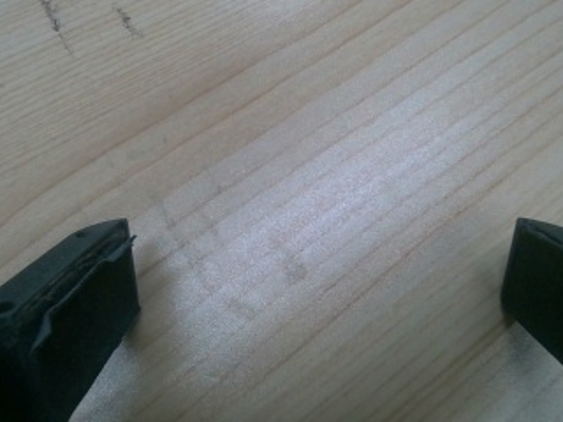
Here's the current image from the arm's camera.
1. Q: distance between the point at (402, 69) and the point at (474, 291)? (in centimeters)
~7.1 cm
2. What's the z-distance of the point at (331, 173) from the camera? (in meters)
I'd estimate 0.110 m.
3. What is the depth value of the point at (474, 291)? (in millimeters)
100 mm from the camera.
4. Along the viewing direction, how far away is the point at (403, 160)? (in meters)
0.111 m from the camera.
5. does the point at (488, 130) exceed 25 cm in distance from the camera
no
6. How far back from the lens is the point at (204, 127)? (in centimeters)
The camera is 11.5 cm from the point at (204, 127).
